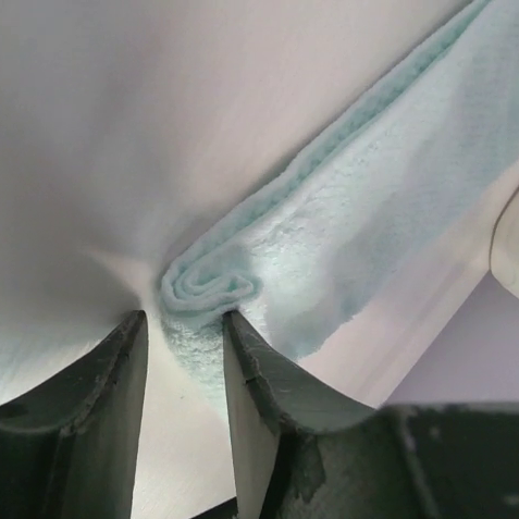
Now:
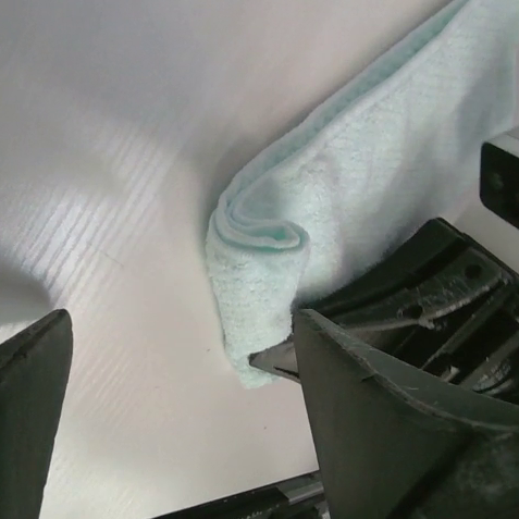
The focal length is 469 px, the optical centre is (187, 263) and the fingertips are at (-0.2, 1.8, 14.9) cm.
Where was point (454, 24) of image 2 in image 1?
[466, 36]
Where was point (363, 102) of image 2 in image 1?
[356, 143]
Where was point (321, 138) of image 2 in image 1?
[303, 192]
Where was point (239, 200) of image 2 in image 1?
[196, 268]
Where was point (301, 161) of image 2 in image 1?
[275, 221]
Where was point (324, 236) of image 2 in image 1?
[304, 287]
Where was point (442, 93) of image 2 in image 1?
[448, 115]
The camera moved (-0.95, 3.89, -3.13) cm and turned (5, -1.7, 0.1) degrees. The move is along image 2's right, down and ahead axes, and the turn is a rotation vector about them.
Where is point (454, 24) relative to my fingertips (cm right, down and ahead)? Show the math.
Same point in image 1: (466, 36)
Lens distortion: small
Corrected for the turn = (466, 36) rotated by (-5, 1.7, -0.1) degrees = (474, 81)
Shift in y = 81 − 24 = 57 px
Pixels from centre = 81 − 263 = -182 px
Depth = (focal length × move down − pixels from centre × move ahead) ÷ shift = (469 × 3.89 − (-182) × (-3.13)) ÷ 57 = (1824.41 − 569.66) ÷ 57 = 1254.75 ÷ 57 = 22.0 cm
Right of the camera ≈ 12.7 cm
Down from the camera ≈ -11.4 cm
Offset = (right, down, depth) − fingertips = (12.7, -11.4, 22.0) − (-0.2, 1.8, 14.9) = (12.9, -13.2, 7.1) cm
Between the fingers? no
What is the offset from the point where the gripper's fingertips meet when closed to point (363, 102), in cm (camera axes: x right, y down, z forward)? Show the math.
Same point in image 1: (356, 143)
Lens distortion: small
Corrected for the turn = (356, 143) rotated by (-5, 1.7, -0.1) degrees = (368, 184)
Shift in y = 184 − 102 = 82 px
Pixels from centre = 184 − 263 = -79 px
Depth = (focal length × move down − pixels from centre × move ahead) ÷ shift = (469 × 3.89 − (-79) × (-3.13)) ÷ 82 = (1824.41 − 247.27) ÷ 82 = 1577.14 ÷ 82 = 19.2 cm
Right of the camera = (x − centre x) × depth ÷ focal length = (363 − 187) × 19.2 ÷ 469 = 7.2 cm
Down from the camera = (y − centre y) × depth ÷ focal length = (102 − 263) × 19.2 ÷ 469 = -6.6 cm
Offset = (right, down, depth) − fingertips = (7.2, -6.6, 19.2) − (-0.2, 1.8, 14.9) = (7.4, -8.4, 4.3) cm
Between the fingers? no
